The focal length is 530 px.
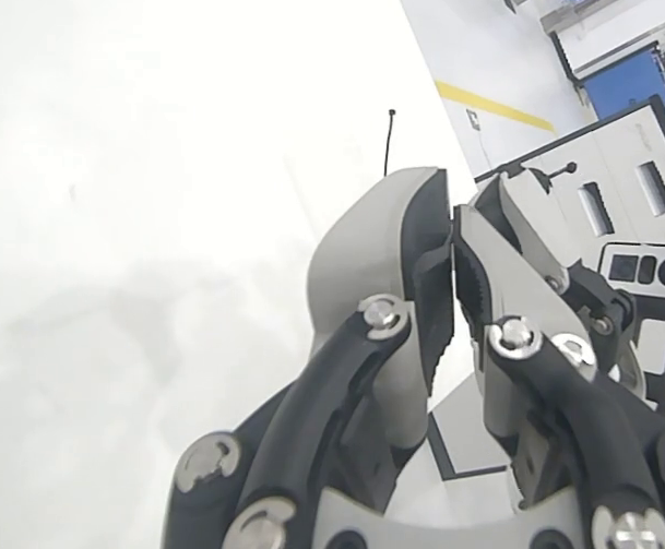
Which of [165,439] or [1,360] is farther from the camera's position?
[165,439]

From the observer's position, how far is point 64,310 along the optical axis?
0.725 ft

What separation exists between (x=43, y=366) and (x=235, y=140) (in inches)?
6.09

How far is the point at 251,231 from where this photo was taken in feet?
0.972

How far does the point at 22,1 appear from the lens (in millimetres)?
245

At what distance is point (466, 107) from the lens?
205.0 centimetres

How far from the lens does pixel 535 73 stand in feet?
10.332

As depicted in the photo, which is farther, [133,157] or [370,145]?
[370,145]

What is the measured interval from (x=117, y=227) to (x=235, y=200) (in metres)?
0.067

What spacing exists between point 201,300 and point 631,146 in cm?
91.9

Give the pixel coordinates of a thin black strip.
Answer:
(388, 146)

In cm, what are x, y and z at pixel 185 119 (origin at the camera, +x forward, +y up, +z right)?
(28.8, 8.7, -7.9)

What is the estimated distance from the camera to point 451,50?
6.949 ft

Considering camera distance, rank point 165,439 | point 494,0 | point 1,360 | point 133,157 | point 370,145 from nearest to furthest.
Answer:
point 1,360
point 165,439
point 133,157
point 370,145
point 494,0

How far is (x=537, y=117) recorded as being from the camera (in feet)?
9.279

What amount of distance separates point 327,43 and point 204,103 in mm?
164

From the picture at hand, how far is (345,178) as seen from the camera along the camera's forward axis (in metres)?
0.373

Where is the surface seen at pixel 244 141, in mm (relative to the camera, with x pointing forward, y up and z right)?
(313, 82, -53)
